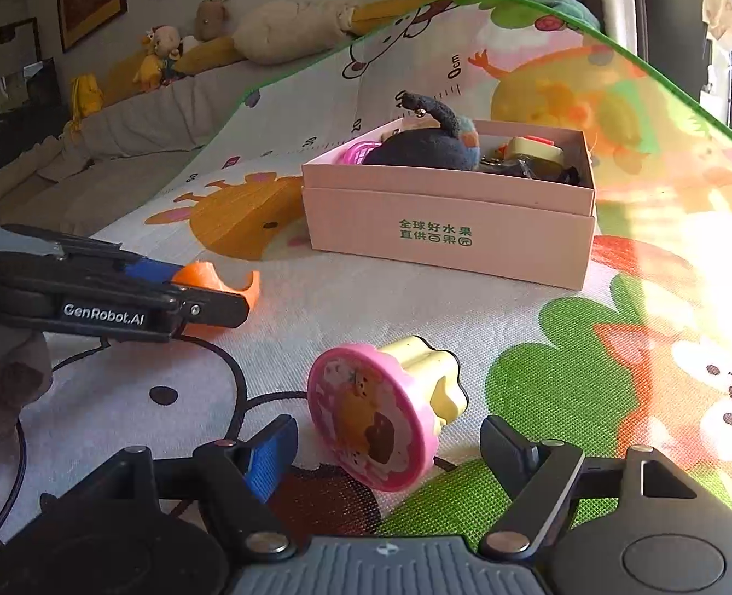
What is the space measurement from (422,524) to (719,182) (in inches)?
16.34

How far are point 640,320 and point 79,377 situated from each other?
0.352 metres

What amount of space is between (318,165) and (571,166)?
0.232m

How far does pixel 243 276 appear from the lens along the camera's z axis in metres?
0.292

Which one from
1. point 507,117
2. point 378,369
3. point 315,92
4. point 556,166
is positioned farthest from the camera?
point 315,92

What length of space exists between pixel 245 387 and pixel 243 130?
2.554ft

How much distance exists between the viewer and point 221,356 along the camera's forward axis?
0.716ft

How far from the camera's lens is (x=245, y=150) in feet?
2.598

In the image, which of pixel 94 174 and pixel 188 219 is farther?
pixel 94 174

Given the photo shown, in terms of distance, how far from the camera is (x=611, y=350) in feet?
0.611

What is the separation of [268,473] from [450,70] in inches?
22.29

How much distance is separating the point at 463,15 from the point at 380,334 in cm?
58.1

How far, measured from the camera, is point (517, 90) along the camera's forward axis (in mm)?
436

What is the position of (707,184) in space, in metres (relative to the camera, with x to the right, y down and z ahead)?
(0.336, -0.121, 0.287)

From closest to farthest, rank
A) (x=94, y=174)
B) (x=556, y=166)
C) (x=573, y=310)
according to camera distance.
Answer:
(x=573, y=310)
(x=556, y=166)
(x=94, y=174)

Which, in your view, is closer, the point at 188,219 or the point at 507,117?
the point at 188,219

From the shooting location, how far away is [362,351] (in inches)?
4.54

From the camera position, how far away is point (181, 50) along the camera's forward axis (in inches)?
51.82

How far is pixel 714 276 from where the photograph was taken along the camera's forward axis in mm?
224

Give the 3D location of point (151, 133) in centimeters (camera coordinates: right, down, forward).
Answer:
(-90.4, -69.7, 144.3)

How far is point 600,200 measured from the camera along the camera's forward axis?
1.141 ft

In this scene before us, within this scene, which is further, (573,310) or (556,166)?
(556,166)

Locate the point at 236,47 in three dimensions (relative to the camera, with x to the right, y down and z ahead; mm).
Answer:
(-428, -813, 1095)
